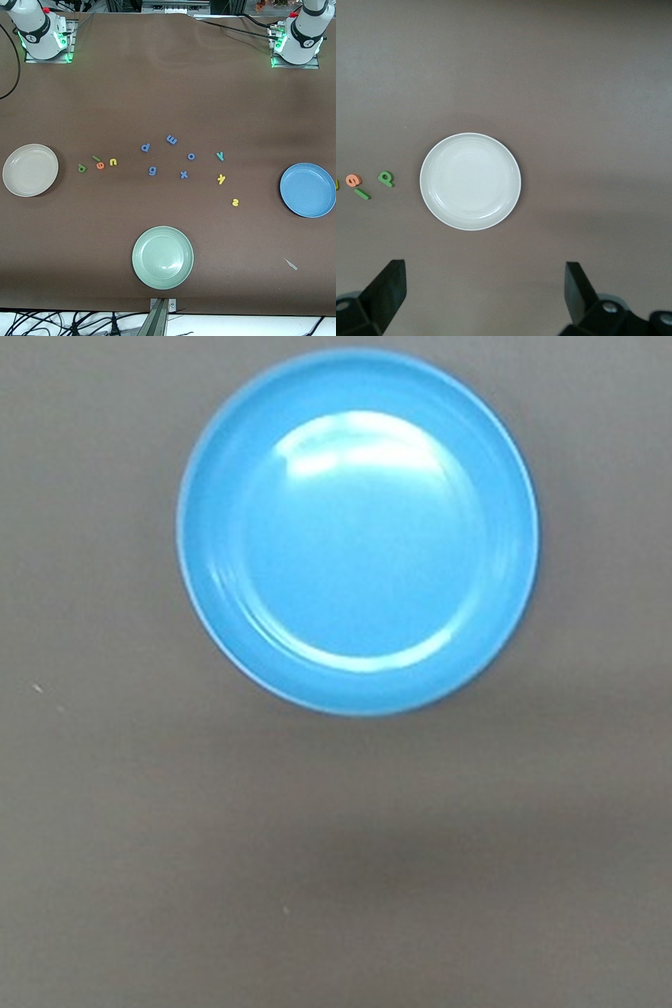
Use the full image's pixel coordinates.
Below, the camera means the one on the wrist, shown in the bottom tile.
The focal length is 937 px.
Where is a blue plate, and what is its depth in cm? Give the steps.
Position in the image: (360, 529)
Endpoints: (357, 351), (357, 715)
Size in pixels = 715 - 351 = 364 px
Real size ≈ 19.7 cm
Depth = focal length × real size / size in pixels = 937 × 19.7 / 364 = 50.7 cm
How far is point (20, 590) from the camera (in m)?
0.543
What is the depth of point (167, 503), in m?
0.531
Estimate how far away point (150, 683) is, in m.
0.554
